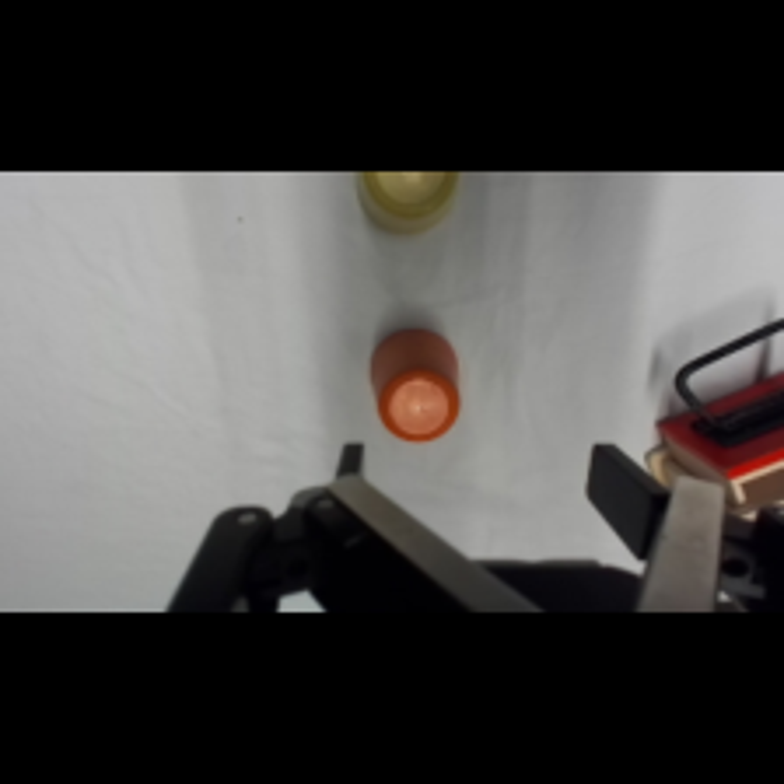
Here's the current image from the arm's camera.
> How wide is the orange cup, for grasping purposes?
Approximately 5.8 cm
